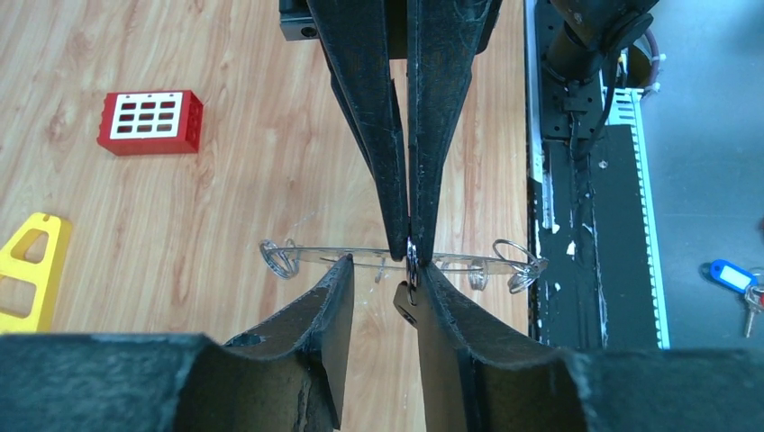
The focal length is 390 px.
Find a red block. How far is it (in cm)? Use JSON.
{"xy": [150, 121], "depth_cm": 42.3}
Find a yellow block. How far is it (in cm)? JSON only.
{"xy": [40, 274], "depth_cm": 39.6}
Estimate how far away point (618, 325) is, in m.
0.390
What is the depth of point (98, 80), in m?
0.477
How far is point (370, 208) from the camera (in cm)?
42.8
